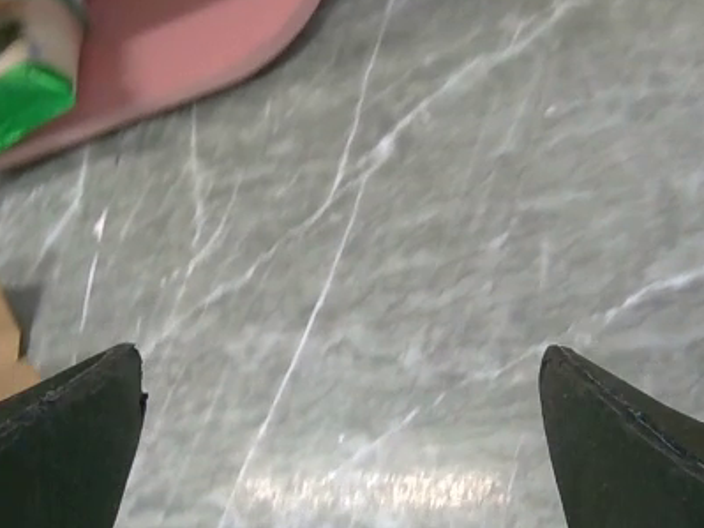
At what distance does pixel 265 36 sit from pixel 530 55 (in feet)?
0.604

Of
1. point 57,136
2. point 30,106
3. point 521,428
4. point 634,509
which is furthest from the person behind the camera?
point 57,136

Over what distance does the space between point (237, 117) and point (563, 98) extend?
0.233 m

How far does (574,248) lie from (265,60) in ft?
0.858

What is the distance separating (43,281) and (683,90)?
1.496ft

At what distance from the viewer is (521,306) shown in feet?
1.173

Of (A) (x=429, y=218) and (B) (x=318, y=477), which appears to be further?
(A) (x=429, y=218)

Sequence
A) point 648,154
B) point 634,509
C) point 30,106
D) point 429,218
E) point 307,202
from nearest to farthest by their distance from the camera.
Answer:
point 634,509 < point 648,154 < point 429,218 < point 307,202 < point 30,106

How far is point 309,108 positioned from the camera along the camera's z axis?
480 millimetres

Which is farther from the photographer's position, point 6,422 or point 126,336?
point 126,336

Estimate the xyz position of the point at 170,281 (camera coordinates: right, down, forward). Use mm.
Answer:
(-123, 12, 472)

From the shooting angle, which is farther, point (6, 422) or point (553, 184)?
point (553, 184)

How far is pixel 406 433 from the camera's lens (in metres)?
0.358

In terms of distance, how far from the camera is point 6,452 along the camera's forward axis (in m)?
0.094

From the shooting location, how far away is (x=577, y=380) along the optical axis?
0.402 feet

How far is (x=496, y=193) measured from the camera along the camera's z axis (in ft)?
1.280

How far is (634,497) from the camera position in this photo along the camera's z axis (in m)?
0.096

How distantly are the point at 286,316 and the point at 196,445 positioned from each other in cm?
9.3

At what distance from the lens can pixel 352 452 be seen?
366mm

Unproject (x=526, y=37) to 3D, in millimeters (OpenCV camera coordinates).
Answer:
(107, -138, 424)

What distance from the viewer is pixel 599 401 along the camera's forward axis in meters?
0.111

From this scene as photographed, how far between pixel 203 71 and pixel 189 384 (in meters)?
0.224

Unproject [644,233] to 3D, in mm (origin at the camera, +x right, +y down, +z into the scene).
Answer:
(147, -15, 345)
